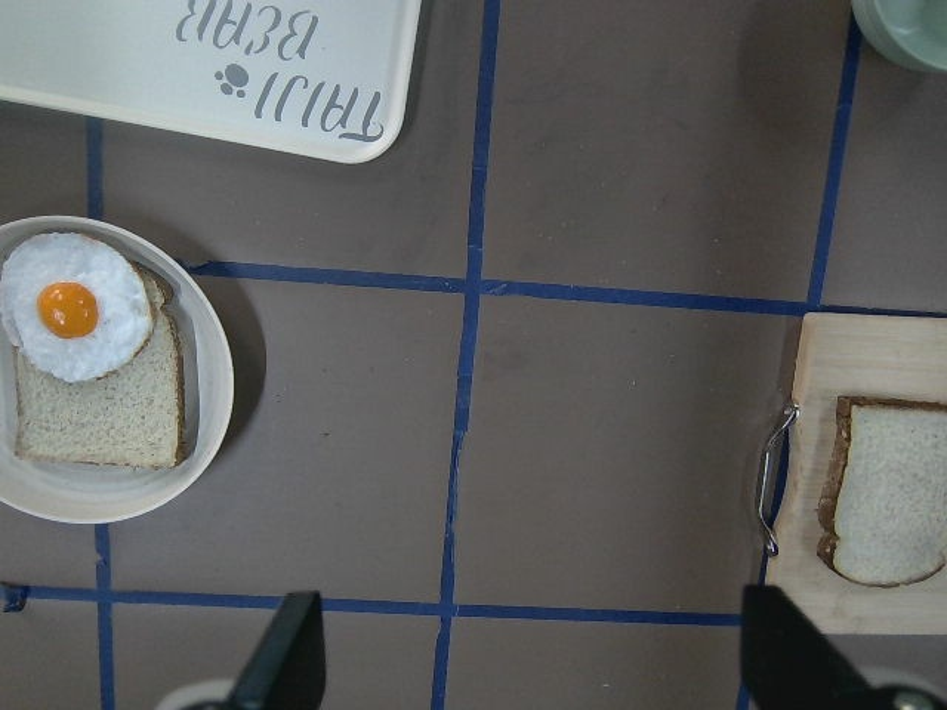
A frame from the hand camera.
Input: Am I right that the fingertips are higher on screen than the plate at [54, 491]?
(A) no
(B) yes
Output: (A)
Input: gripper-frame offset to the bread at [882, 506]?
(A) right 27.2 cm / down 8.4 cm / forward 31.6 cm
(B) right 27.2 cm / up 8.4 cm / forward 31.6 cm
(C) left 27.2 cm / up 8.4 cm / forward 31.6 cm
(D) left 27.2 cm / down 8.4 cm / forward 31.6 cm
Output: (A)
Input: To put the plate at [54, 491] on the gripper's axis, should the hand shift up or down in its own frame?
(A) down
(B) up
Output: (A)
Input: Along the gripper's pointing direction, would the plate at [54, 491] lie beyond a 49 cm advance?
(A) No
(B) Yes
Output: (A)
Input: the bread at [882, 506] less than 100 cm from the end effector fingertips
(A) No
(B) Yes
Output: (B)
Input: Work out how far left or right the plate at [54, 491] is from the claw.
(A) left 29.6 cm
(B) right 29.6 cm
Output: (A)
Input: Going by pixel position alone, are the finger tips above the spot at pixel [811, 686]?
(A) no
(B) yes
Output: (B)
